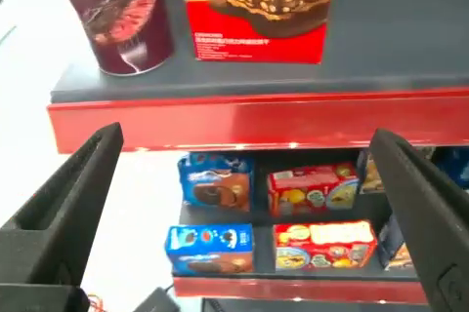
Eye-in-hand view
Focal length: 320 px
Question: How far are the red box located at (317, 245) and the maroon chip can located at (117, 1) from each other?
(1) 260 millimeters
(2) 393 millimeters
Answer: 2

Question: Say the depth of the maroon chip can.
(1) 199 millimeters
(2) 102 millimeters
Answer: 1

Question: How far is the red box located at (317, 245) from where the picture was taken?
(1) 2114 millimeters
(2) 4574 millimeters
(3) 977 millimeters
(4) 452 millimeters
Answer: 4

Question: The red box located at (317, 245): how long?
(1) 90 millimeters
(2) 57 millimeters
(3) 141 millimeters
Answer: 3

